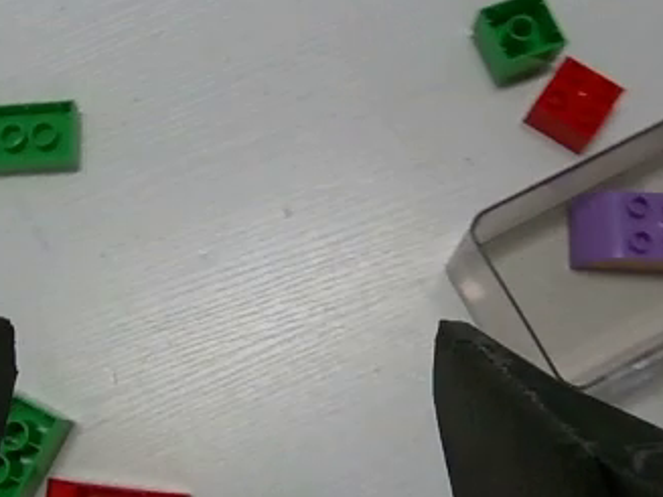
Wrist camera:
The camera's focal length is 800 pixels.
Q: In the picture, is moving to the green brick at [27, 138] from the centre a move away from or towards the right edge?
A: Away from
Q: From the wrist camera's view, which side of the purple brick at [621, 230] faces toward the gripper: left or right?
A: Left
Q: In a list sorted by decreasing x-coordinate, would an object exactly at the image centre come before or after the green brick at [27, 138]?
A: Before
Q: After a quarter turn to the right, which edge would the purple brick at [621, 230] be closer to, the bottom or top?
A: Bottom
